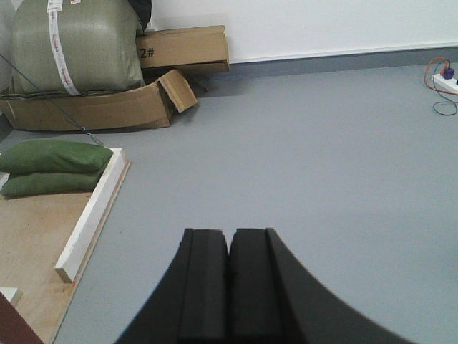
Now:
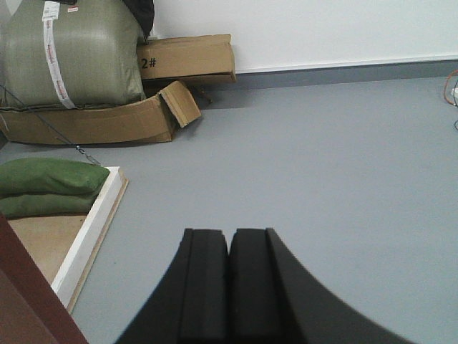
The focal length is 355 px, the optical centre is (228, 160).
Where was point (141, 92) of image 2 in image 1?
[140, 79]
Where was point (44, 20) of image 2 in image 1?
[49, 11]
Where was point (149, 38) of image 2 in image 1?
[147, 29]
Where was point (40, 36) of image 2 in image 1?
[45, 27]
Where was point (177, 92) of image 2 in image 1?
[175, 80]
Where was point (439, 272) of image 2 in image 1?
[413, 232]
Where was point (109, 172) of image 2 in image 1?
[112, 152]
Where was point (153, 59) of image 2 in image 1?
[151, 49]
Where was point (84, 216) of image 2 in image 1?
[90, 193]
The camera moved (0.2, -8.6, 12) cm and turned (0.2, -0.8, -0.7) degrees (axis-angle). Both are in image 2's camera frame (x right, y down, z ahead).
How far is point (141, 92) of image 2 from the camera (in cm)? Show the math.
In image 1: (140, 79)
Lens distortion: small
Corrected for the turn = (140, 79) rotated by (-0.2, 0.8, 0.7) degrees = (146, 80)
Parallax in y = 80 - 92 = -12 px
Pixels from centre = 80 - 160 = -80 px
Depth = (focal length × move down - pixels from centre × move ahead) / parallax = (355 × (-8.6) - (-80) × 12) / (-12) = (-3053 - (-960)) / (-12) = -2093 / (-12) = 174.4 cm
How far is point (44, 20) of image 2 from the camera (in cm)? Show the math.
In image 1: (49, 11)
Lens distortion: small
Corrected for the turn = (49, 11) rotated by (-0.2, 0.8, 0.7) degrees = (57, 11)
Parallax in x = 57 - 44 = 13 px
Pixels from centre = 57 - 228 = -171 px
Depth = (focal length × move right - pixels from centre × move ahead) / parallax = (355 × 0.2 - (-171) × 12) / 13 = (71 - (-2052)) / 13 = 2123 / 13 = 163.3 cm
